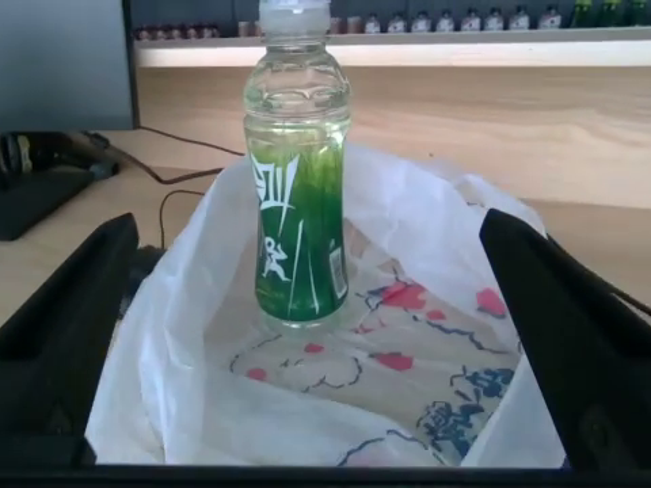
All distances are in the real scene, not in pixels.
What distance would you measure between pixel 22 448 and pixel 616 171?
1.931 ft

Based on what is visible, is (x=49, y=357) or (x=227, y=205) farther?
(x=227, y=205)

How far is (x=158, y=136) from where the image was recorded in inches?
24.66

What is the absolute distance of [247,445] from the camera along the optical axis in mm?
237

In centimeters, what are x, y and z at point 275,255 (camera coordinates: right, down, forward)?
(-3.4, 0.8, 29.9)

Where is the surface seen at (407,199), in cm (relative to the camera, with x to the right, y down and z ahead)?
(7.0, -3.9, 40.2)

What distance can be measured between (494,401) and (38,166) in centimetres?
67.8

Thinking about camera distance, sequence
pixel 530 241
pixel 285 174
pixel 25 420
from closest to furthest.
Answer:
pixel 25 420
pixel 530 241
pixel 285 174

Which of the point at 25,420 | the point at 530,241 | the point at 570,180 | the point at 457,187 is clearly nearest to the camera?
the point at 25,420

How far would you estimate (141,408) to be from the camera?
0.22 metres

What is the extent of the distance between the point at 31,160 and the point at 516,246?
0.72 meters

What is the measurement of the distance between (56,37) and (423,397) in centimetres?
48.7

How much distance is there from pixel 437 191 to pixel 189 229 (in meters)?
0.22

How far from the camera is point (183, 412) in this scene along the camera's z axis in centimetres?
22.0

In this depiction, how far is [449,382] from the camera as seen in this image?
0.29m

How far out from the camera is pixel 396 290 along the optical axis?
379 mm

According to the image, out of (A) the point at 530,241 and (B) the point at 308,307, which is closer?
(A) the point at 530,241

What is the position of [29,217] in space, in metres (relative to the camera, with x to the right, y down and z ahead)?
(-0.347, -0.031, 0.486)

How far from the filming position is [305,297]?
0.31m

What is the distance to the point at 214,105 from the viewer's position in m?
0.58

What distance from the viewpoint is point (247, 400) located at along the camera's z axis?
0.877ft

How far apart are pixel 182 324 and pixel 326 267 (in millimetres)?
104

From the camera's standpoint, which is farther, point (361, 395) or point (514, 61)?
point (514, 61)
